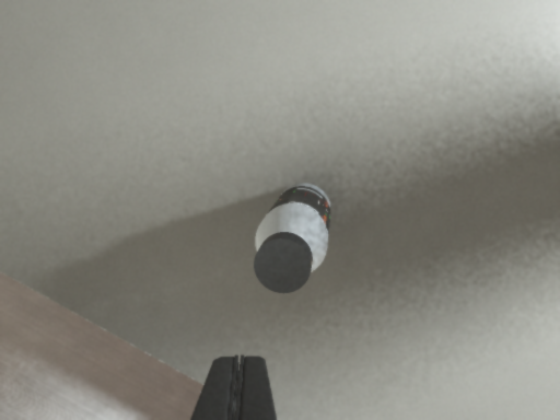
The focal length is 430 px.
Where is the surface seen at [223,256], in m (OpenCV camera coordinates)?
(-0.048, 0.040, 0.368)

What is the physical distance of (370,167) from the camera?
334 millimetres

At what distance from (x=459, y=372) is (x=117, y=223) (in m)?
0.320

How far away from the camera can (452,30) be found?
0.999 ft

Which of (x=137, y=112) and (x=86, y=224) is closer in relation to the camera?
(x=137, y=112)

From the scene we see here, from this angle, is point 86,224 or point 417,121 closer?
point 417,121

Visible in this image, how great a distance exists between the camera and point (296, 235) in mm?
228

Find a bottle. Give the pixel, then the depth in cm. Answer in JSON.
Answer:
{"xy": [292, 238], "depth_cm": 22.0}

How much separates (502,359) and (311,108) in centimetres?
25.9

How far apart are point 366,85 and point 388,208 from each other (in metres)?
0.096

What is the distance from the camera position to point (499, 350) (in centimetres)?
35.2

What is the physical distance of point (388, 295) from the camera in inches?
13.97

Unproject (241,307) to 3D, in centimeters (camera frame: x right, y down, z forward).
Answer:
(-3.4, 8.6, 37.6)

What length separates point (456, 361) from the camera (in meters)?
0.360

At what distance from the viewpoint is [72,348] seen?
0.780m

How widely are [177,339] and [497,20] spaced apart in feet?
1.195

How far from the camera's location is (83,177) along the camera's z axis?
36.9cm

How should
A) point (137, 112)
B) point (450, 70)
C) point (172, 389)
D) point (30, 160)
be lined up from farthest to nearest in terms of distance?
1. point (172, 389)
2. point (30, 160)
3. point (137, 112)
4. point (450, 70)
